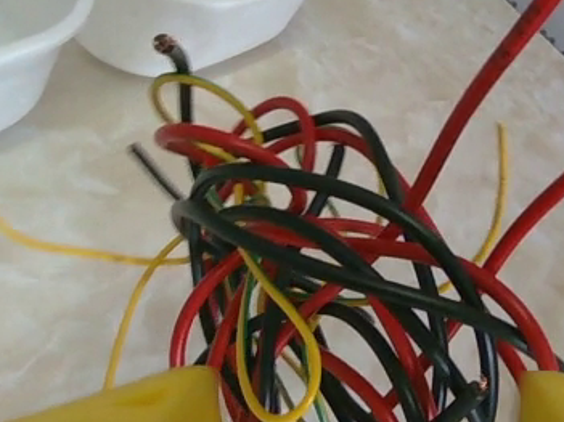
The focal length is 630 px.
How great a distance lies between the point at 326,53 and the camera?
40.4cm

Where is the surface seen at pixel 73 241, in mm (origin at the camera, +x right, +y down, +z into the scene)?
(-81, 11, 260)

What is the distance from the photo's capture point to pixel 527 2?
2.151 ft

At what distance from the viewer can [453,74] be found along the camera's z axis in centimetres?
45.8

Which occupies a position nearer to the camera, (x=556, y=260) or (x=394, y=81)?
(x=556, y=260)

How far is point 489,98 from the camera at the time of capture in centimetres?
45.9

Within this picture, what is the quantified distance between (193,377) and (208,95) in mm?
262

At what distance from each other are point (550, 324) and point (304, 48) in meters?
0.22

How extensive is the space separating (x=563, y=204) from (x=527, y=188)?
0.104 ft

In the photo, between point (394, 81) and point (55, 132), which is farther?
point (394, 81)

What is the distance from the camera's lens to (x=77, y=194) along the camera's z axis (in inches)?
10.73

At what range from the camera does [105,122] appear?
299 mm

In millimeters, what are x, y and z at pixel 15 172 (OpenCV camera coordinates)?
(-106, -16, 266)

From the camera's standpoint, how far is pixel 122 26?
29.4 cm

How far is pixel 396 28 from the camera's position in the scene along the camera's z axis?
1.513 feet

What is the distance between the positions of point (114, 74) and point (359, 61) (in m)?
0.17

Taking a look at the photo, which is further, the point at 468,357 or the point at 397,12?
the point at 397,12
